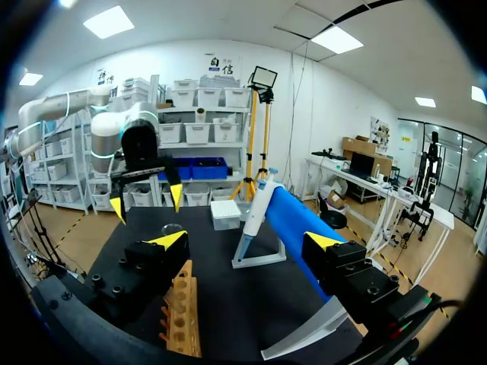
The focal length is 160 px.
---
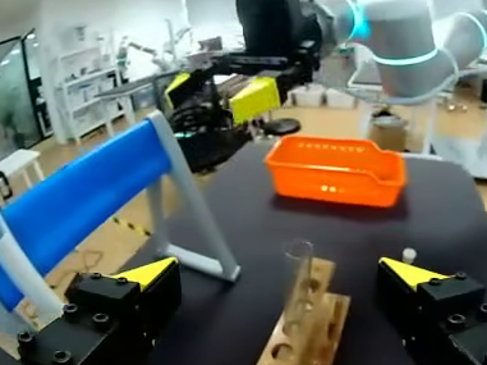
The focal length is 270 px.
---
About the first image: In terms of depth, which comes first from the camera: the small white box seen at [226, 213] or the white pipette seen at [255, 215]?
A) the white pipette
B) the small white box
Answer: A
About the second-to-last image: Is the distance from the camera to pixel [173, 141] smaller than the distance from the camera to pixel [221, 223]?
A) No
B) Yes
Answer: A
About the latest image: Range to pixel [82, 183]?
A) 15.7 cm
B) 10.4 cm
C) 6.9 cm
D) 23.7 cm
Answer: D
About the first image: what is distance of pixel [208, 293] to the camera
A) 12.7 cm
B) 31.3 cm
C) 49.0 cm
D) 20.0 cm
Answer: B
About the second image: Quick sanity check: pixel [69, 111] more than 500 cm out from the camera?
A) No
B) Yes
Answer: A
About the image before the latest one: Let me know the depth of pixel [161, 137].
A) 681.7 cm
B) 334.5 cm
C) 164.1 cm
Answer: C
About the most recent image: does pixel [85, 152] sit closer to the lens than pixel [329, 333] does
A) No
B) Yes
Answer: A
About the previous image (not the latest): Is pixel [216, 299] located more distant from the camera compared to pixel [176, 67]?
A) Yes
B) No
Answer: B
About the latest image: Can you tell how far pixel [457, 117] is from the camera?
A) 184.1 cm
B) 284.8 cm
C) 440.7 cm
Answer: B
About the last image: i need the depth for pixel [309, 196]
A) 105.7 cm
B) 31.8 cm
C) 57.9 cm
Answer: C
